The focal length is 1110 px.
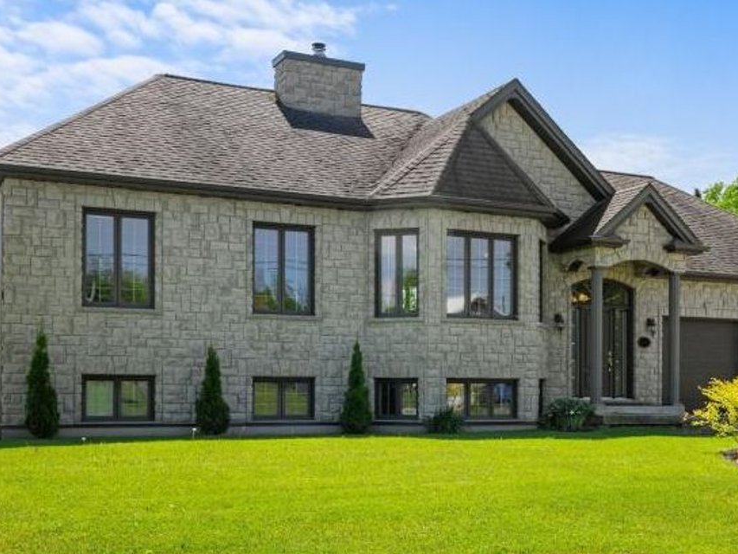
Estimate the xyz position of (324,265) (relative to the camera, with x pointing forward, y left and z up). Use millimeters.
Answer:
(21388, 850, 226)

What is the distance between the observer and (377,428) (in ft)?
69.3

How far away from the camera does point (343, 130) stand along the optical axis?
24368mm

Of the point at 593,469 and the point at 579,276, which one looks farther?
the point at 579,276

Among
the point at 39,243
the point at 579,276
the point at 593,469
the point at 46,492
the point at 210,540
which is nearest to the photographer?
the point at 210,540

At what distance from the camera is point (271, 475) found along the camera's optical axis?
44.6ft

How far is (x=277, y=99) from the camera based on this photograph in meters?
24.7

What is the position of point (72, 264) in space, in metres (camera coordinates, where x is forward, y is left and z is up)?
(19.38, 5.17, 0.22)

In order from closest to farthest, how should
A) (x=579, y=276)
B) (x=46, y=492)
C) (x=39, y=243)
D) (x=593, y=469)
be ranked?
(x=46, y=492)
(x=593, y=469)
(x=39, y=243)
(x=579, y=276)

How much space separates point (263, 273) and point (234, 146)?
8.92ft

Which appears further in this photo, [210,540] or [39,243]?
[39,243]

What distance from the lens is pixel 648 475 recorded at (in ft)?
46.8

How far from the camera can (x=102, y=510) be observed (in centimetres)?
1098

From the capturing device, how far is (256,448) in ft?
54.5

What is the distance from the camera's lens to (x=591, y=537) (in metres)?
10.5

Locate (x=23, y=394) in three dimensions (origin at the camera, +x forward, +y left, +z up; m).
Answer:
(18.97, 5.89, -2.00)

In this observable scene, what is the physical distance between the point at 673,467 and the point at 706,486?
1485 mm

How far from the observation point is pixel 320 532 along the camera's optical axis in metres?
10.4

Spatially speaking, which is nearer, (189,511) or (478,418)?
(189,511)

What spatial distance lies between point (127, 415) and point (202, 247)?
3315 millimetres

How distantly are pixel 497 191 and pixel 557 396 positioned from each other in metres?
4.82

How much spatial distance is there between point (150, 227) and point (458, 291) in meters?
5.91

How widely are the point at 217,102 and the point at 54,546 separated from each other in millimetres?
15467
